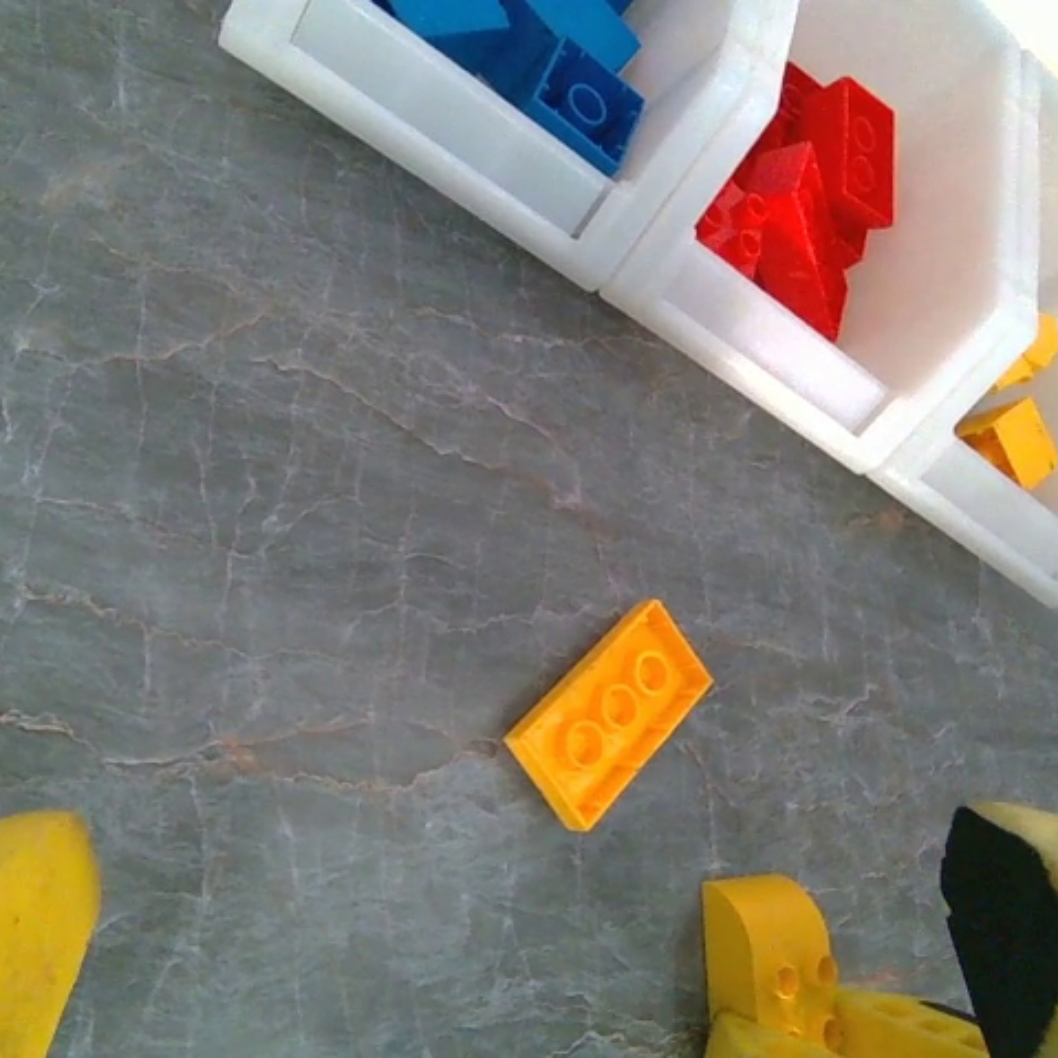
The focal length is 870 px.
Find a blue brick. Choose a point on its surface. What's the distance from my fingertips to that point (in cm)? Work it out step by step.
Where the fingertips would meet: at (513, 852), depth ≈ 9.4 cm
Blue brick: at (580, 100), depth ≈ 25.5 cm
Forward = object depth − fingertip depth = 25.5 − 9.4 = 16.1 cm
Right of the fingertips ≈ 2.2 cm
Down from the fingertips ≈ -16.2 cm
Total distance = √(forward² + right² + down²) = √(16.1² + 2.2² + (-16.2)²) = 22.9 cm
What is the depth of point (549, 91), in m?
0.253
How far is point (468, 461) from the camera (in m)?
0.252
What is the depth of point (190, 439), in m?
0.212
